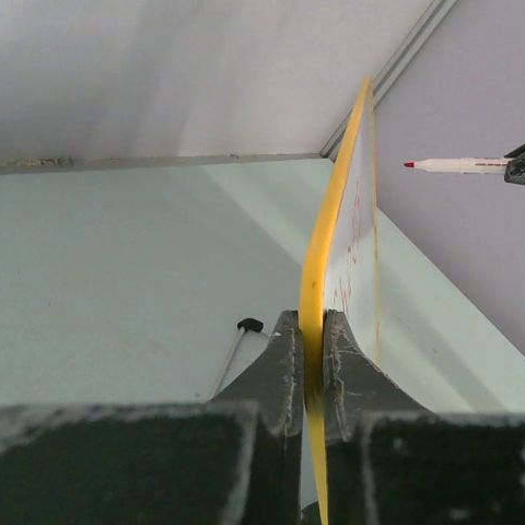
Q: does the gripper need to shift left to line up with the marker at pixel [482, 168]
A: No
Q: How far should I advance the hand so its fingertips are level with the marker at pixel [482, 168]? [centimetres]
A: ~15.6 cm
